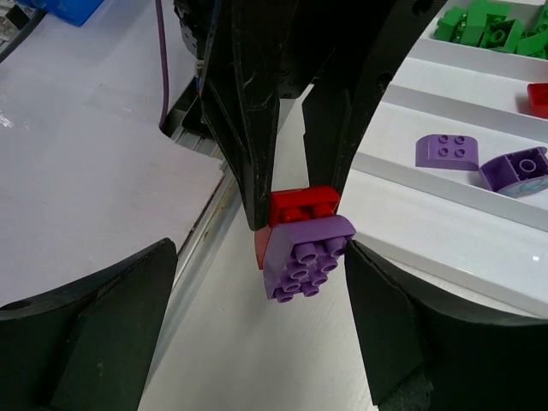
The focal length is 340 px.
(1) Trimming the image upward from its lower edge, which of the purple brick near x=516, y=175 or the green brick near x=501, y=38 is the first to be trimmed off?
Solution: the purple brick
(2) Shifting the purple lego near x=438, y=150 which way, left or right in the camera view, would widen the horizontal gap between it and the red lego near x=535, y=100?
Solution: left
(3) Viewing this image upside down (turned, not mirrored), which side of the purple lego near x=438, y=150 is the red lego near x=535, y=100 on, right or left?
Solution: left
